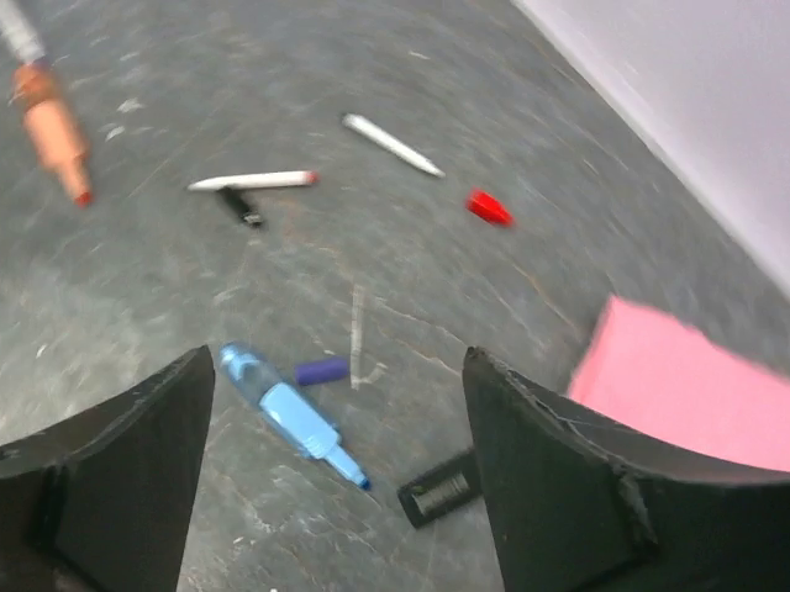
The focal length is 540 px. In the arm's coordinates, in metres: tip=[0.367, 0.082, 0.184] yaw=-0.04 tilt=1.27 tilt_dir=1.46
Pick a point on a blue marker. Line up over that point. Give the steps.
Blue marker: at (305, 428)
Where the gripper would land: (270, 435)
Offset right in the picture ≈ 0.019 m
Offset up in the picture ≈ 0.003 m
Picture right, in the arm's axes = (cos(yaw), sin(yaw)) = (cos(-0.04), sin(-0.04)) = (0.999, -0.040)
Picture up, in the arm's axes = (-sin(yaw), cos(yaw)) = (0.040, 0.999)
Move = offset right * picture right + offset up * picture up = 0.019 * (0.999, -0.040) + 0.003 * (0.040, 0.999) = (0.019, 0.002) m
New position = tip + move = (0.367, 0.082) + (0.019, 0.002) = (0.386, 0.084) m
Distance to move = sqrt(0.019^2 + 0.002^2) = 0.019 m
Already lined up (within 0.02 m)? 0.019 < 0.02, so yes
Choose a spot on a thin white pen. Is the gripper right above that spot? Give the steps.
Thin white pen: at (21, 33)
Where the gripper would land: (270, 435)
Offset right in the picture ≈ -0.192 m
Offset up in the picture ≈ 0.275 m
Picture right, in the arm's axes = (cos(yaw), sin(yaw)) = (cos(-0.04), sin(-0.04)) = (0.999, -0.040)
Picture up, in the arm's axes = (-sin(yaw), cos(yaw)) = (0.040, 0.999)
Move = offset right * picture right + offset up * picture up = -0.192 * (0.999, -0.040) + 0.275 * (0.040, 0.999) = (-0.181, 0.282) m
New position = tip + move = (0.367, 0.082) + (-0.181, 0.282) = (0.186, 0.364) m
Distance to move = sqrt((-0.181)^2 + 0.282^2) = 0.335 m
Lined up (within 0.02 m)? 0.335 >= 0.02, so no
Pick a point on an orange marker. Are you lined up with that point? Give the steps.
Orange marker: at (61, 147)
Where the gripper would land: (270, 435)
Offset right in the picture ≈ -0.145 m
Offset up in the picture ≈ 0.177 m
Picture right, in the arm's axes = (cos(yaw), sin(yaw)) = (cos(-0.04), sin(-0.04)) = (0.999, -0.040)
Picture up, in the arm's axes = (-sin(yaw), cos(yaw)) = (0.040, 0.999)
Move = offset right * picture right + offset up * picture up = -0.145 * (0.999, -0.040) + 0.177 * (0.040, 0.999) = (-0.138, 0.183) m
New position = tip + move = (0.367, 0.082) + (-0.138, 0.183) = (0.229, 0.265) m
Distance to move = sqrt((-0.138)^2 + 0.183^2) = 0.229 m
Lined up (within 0.02 m)? 0.229 >= 0.02, so no
